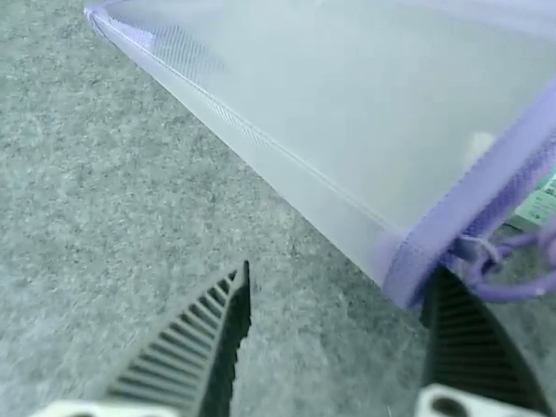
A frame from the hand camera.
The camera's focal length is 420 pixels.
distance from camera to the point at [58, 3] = 0.276 m
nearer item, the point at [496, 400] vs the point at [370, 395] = the point at [496, 400]
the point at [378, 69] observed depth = 0.231 m
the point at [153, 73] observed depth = 0.250 m
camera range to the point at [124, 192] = 0.231 m
